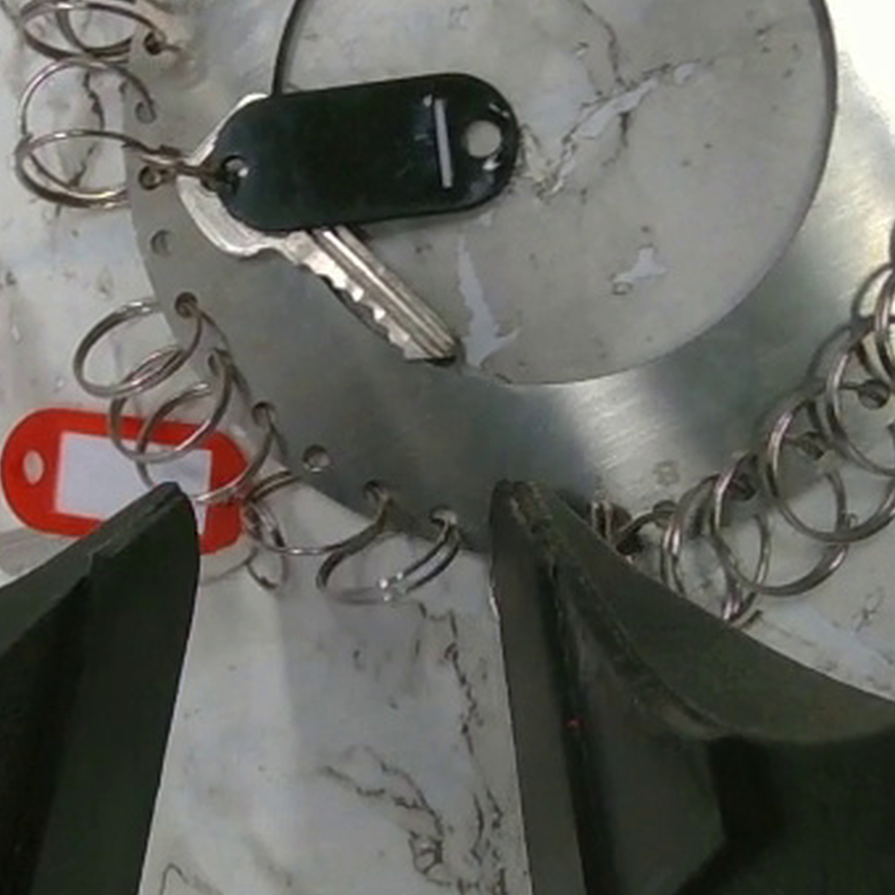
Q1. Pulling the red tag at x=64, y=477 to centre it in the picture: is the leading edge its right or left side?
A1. right

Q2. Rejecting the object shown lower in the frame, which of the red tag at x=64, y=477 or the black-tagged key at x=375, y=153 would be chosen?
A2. the black-tagged key

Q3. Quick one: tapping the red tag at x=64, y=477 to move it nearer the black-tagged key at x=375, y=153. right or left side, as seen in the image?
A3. left

